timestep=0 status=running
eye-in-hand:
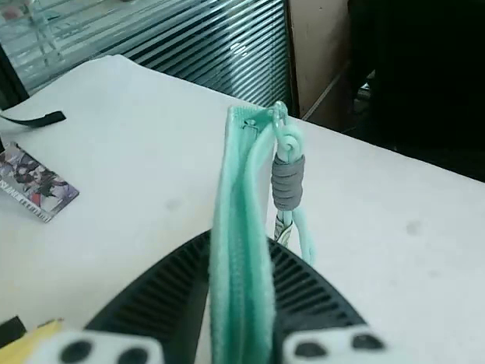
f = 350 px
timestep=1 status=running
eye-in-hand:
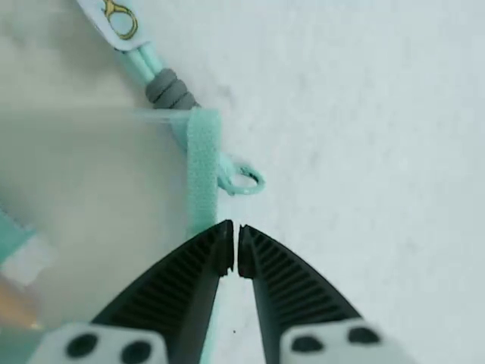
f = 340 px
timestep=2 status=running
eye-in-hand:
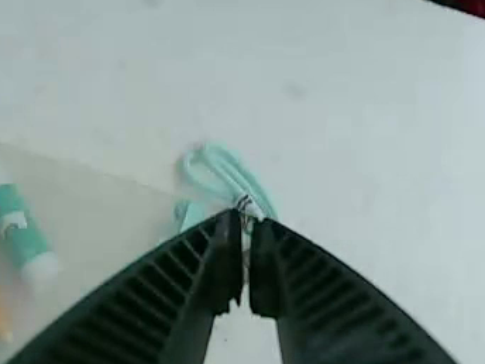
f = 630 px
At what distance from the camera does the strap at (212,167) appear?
16.1in
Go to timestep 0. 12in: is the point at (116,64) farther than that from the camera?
yes
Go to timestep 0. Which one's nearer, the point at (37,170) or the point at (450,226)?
the point at (450,226)
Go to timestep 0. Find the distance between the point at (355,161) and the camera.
17.5in
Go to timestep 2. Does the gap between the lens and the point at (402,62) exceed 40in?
no
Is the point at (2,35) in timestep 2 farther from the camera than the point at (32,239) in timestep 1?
yes
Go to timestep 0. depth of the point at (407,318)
11.7in
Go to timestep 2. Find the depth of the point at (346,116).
17.6in
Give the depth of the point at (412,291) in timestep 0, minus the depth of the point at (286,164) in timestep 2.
-4.1in
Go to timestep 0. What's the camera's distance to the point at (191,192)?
17.1in
